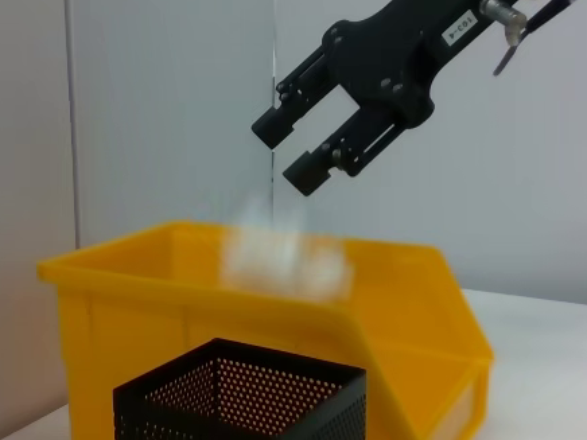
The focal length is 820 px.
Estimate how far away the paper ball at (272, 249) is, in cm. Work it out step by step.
True span ≈ 7.9 cm
Edges: (224, 242), (347, 261)
Span in pixels = sqrt((347 - 224)^2 + (261 - 242)^2) = 124 px
Depth = focal length * true span / span in pixels = 820 * 7.9 / 124 = 52.2 cm
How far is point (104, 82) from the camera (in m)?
0.568
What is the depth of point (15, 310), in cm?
51.0
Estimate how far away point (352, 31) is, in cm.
36.2
